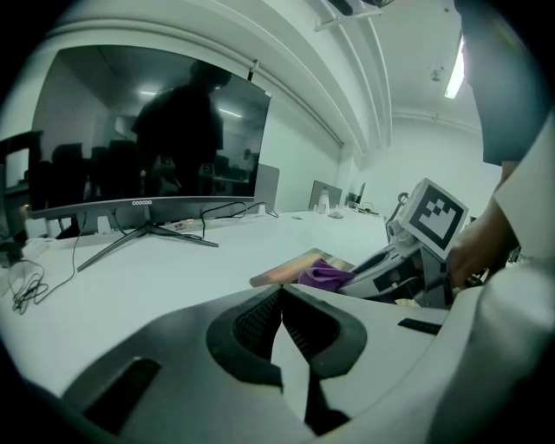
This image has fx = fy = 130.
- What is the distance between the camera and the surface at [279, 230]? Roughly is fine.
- I'd say 20 in.
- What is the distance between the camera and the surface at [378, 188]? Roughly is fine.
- I'd say 92 in.
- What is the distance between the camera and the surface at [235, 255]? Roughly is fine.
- I'd say 11 in.
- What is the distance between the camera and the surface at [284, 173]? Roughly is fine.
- I'd say 44 in.
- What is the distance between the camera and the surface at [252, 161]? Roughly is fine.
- I'd say 15 in.
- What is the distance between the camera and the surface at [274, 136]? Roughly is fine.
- I'd say 36 in.
